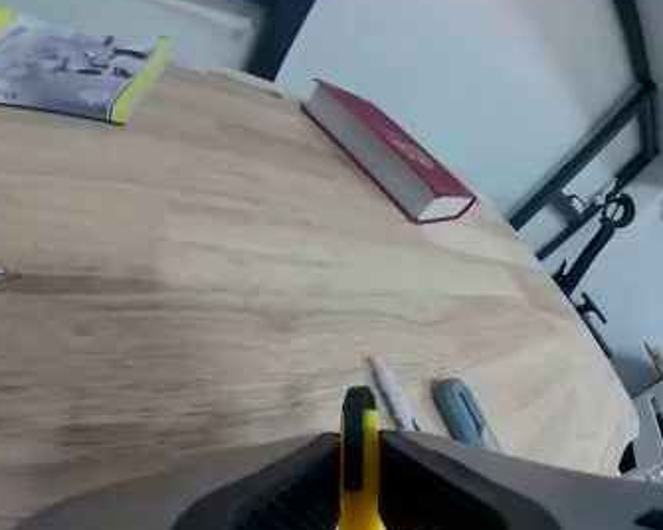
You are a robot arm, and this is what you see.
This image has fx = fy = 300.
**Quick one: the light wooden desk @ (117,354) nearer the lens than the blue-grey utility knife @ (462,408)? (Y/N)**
Y.

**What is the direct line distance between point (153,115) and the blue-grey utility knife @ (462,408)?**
356 mm.

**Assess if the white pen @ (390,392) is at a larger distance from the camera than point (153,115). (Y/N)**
N.

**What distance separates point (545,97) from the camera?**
1064 mm.

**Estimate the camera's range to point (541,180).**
1541 mm.

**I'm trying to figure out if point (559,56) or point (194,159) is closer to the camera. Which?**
Point (194,159).

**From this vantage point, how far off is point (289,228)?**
235 mm.

